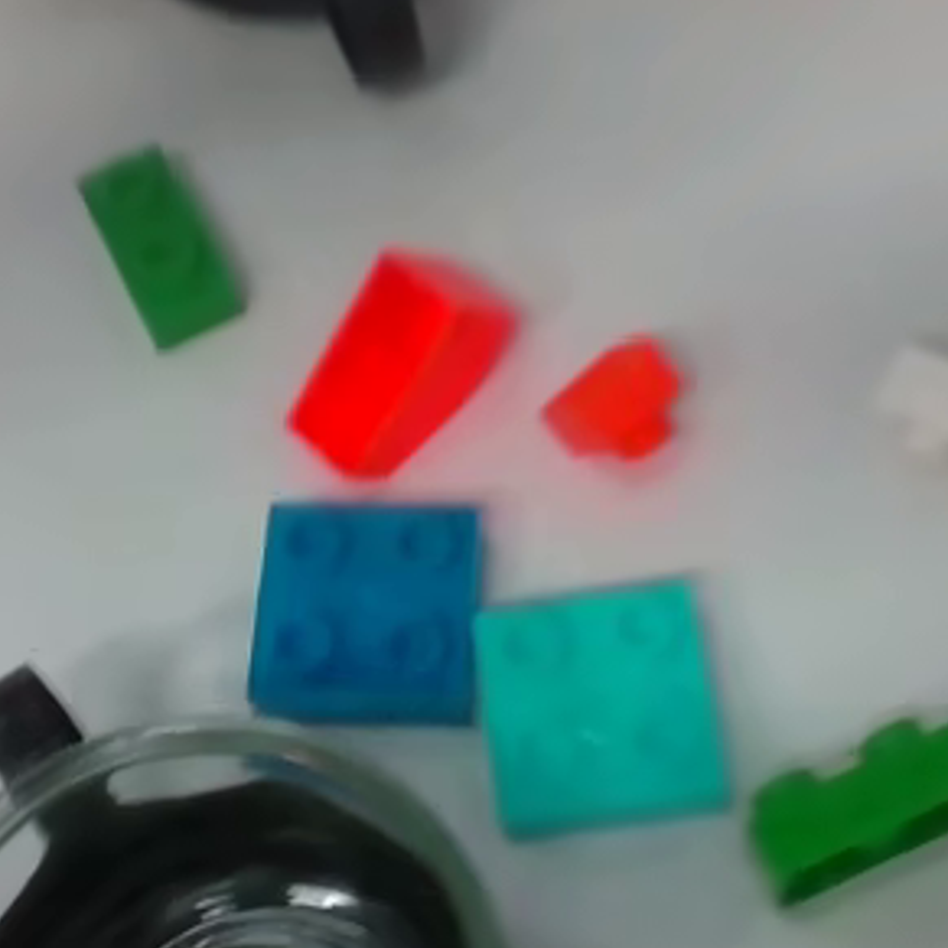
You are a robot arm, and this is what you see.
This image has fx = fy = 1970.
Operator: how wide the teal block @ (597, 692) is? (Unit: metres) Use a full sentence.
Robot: The true width of the teal block @ (597, 692) is 0.032 metres.
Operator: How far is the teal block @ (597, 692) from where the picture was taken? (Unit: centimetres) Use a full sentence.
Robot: Looking through the camera, the teal block @ (597, 692) is about 27.2 centimetres away.
